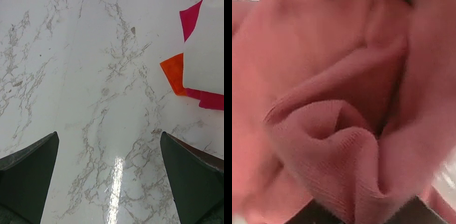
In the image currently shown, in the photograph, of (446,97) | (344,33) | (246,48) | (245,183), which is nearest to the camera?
(446,97)

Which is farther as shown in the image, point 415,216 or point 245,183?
point 245,183

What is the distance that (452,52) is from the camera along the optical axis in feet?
0.399

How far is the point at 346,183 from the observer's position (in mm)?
102

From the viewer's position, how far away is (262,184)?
0.208 meters

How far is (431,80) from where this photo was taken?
12.5cm

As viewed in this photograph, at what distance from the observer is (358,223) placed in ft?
0.282

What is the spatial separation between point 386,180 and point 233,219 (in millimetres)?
161

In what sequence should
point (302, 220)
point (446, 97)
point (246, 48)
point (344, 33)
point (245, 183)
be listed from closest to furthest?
point (302, 220)
point (446, 97)
point (344, 33)
point (246, 48)
point (245, 183)

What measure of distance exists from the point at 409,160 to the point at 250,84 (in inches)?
3.88

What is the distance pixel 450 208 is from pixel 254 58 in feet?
0.388

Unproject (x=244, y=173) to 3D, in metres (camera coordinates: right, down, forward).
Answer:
(-0.051, 0.032, 0.204)

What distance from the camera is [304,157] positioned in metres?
0.108

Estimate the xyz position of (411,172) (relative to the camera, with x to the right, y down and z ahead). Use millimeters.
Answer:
(18, 17, 105)

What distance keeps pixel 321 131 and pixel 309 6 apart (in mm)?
57

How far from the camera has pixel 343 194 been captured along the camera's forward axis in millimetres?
99

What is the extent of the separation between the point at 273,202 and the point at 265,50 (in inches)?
3.29

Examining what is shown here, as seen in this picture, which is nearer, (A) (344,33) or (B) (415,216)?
(B) (415,216)

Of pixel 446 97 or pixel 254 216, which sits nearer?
pixel 446 97

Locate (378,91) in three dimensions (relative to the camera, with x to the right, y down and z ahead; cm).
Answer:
(1.2, -0.7, 13.6)

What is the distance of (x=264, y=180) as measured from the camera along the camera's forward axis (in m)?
0.206

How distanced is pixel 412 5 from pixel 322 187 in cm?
7.2

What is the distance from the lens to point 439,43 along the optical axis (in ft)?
0.410
